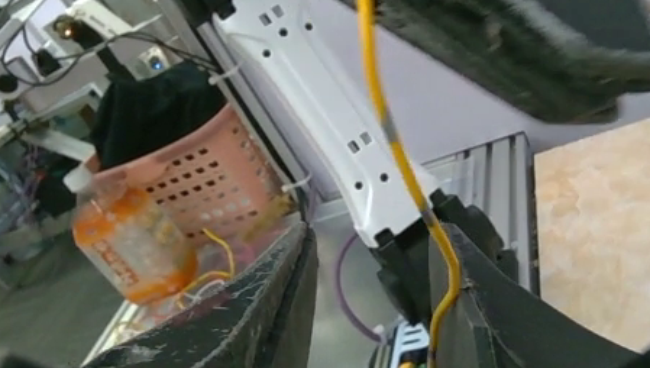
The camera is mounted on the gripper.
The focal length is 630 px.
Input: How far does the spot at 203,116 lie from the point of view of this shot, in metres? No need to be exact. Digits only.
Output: 0.92
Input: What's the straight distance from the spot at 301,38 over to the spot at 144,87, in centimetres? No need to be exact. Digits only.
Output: 62
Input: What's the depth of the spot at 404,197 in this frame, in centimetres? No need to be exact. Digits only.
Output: 44
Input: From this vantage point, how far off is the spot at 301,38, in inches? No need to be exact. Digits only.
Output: 17
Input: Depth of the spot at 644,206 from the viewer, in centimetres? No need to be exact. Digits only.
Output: 54
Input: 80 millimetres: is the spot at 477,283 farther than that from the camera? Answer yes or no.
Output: Yes.
